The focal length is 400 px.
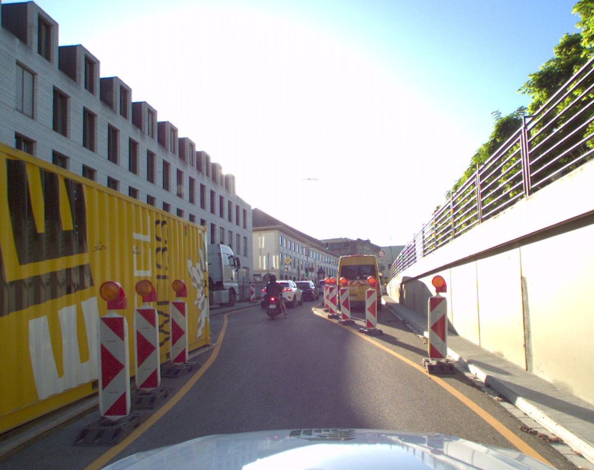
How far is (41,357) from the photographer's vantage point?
159 inches

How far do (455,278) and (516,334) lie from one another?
11.3ft

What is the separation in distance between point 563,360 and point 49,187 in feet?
19.8

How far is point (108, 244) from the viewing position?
5.29 meters

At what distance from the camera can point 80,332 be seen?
14.5 ft

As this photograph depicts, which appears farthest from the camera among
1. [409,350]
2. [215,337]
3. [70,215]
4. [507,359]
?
[215,337]

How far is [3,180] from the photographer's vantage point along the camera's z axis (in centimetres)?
382

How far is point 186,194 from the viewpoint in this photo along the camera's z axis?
39626 millimetres

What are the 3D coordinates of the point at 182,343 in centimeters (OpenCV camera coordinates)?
(-190, 182, 669)

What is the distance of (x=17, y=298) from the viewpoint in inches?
154

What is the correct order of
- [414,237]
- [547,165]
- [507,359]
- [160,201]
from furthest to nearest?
[160,201]
[414,237]
[507,359]
[547,165]

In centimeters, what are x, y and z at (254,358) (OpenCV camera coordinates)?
(-79, 233, 746)

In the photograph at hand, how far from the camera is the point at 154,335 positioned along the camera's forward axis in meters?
5.16

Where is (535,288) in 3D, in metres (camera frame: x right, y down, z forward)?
(3.22, 0.71, 5.20)

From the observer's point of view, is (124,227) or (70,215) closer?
(70,215)

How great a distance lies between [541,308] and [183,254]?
6.09m

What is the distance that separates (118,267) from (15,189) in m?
1.78

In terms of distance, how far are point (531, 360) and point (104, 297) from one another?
5.76 metres

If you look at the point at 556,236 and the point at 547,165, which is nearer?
the point at 556,236

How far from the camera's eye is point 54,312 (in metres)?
4.30

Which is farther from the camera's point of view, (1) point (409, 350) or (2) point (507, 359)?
(1) point (409, 350)

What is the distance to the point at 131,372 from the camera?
4243 millimetres

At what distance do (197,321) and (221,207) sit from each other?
41.1 metres
